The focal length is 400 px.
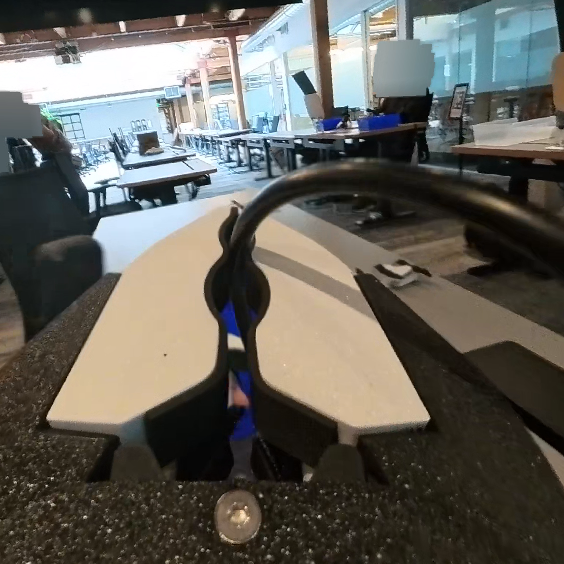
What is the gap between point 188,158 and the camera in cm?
400.0

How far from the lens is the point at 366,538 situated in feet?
0.168

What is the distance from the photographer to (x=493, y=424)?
0.070 meters

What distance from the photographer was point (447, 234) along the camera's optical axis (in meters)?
3.141

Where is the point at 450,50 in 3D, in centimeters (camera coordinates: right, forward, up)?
(208.3, 495.1, 292.7)

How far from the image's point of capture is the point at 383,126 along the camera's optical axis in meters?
3.294

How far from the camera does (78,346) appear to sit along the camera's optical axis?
7.3 cm

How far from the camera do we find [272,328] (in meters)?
0.082

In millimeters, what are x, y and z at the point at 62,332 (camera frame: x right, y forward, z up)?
(-44, 76, -10)

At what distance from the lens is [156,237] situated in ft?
4.265

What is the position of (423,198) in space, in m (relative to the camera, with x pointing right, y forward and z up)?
(0.021, 0.063, 0.013)

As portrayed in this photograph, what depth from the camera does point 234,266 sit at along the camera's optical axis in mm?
110
